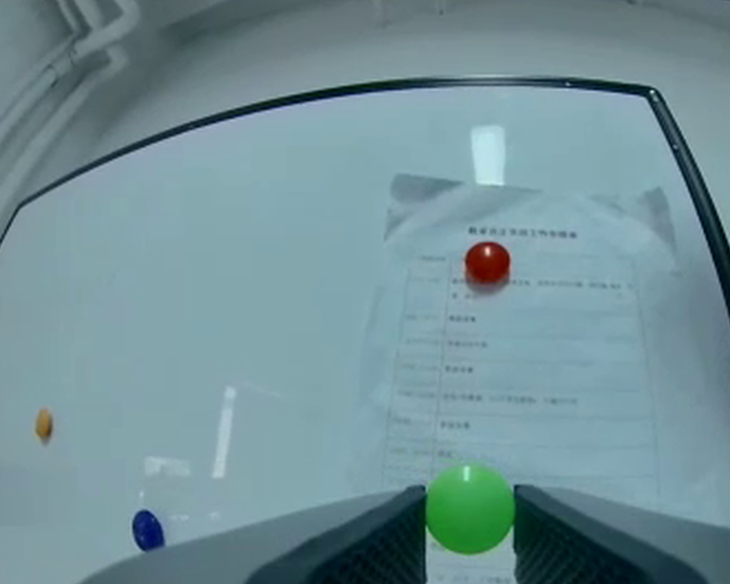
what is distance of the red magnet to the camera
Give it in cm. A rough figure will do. About 20 centimeters.
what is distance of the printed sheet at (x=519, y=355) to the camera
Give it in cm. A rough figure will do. It's roughly 17 centimeters from the lens.
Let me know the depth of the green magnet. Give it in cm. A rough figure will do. Its depth is about 9 centimeters.
